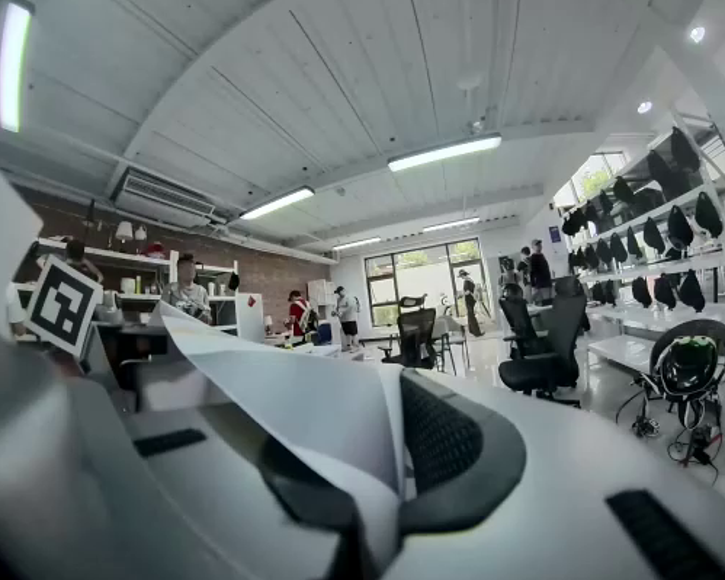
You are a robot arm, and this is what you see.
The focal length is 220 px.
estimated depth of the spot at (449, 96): 56.2 in
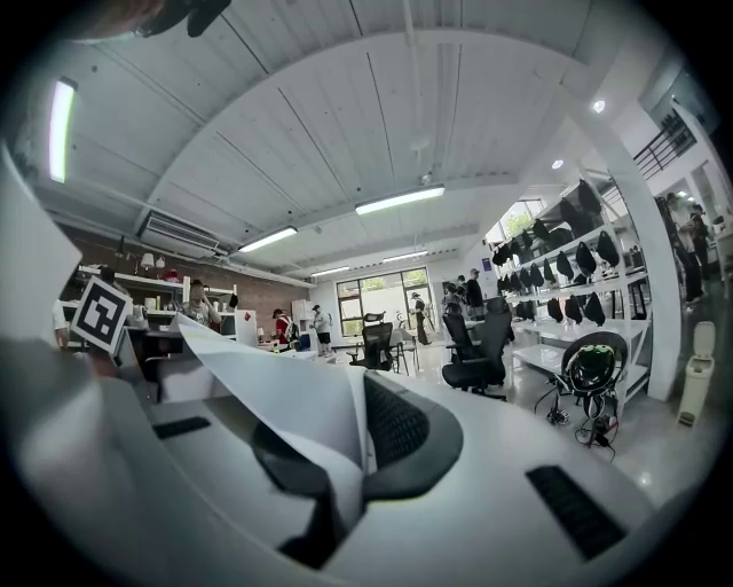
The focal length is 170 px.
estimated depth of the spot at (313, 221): 102.3 in
